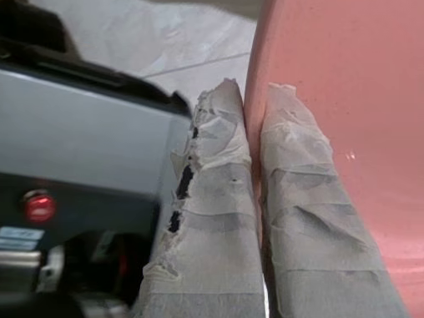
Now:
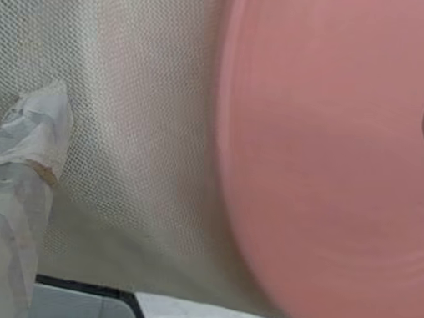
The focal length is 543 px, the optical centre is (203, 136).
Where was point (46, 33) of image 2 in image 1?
out of view
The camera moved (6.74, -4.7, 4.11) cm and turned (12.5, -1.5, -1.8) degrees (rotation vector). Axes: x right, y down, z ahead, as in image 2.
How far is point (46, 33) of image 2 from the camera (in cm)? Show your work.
In image 1: out of view, so can't triangulate
Depth by eye: about 11.5 cm
